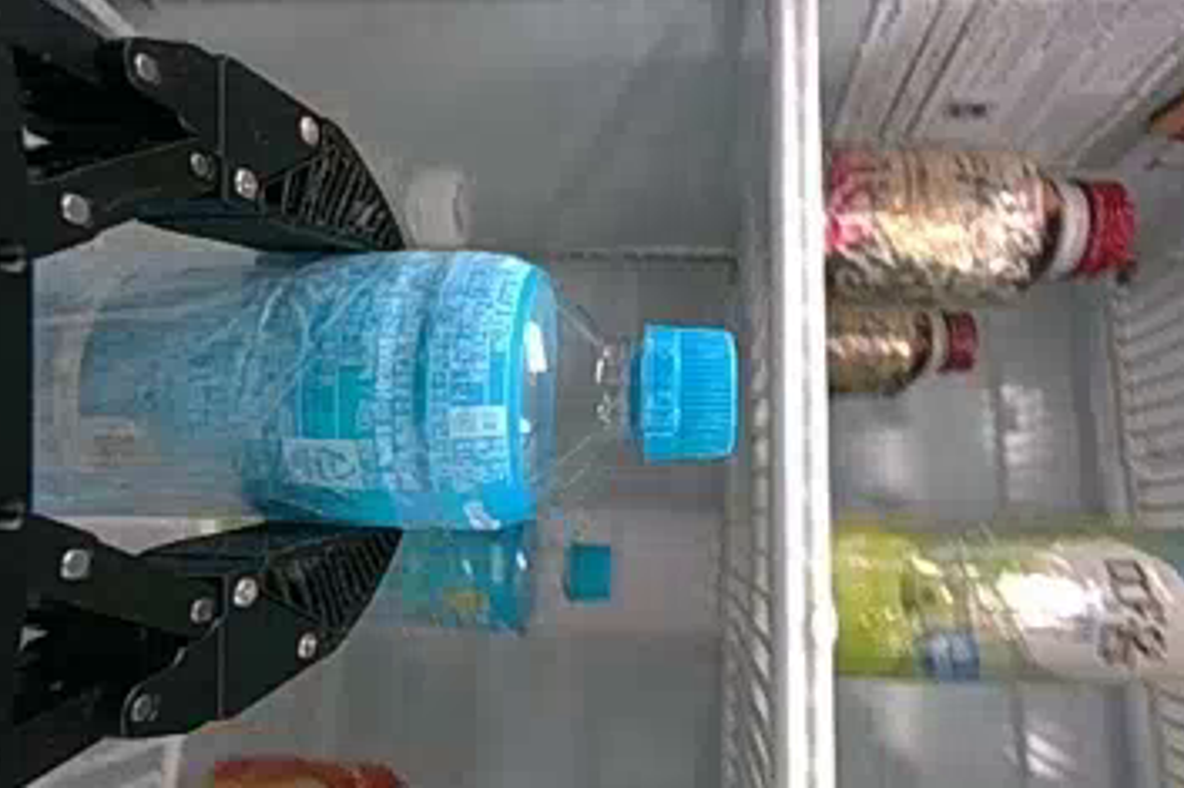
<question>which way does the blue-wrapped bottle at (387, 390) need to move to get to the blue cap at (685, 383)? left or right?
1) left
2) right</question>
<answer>2</answer>
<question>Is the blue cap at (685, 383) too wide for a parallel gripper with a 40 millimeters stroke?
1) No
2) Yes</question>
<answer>1</answer>
